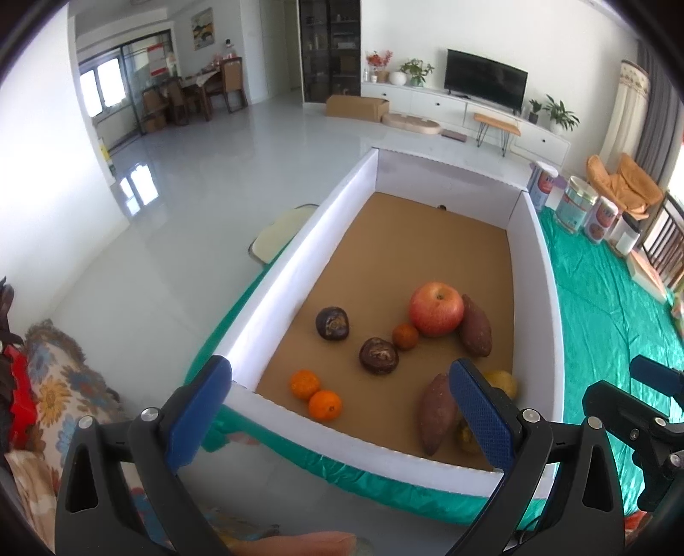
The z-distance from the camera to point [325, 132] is 2.212 metres.
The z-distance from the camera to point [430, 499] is 0.191 metres.
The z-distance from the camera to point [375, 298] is 0.347 metres.
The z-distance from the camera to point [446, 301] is 0.279 metres.
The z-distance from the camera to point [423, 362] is 0.289 metres.
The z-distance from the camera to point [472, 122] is 2.081 metres.
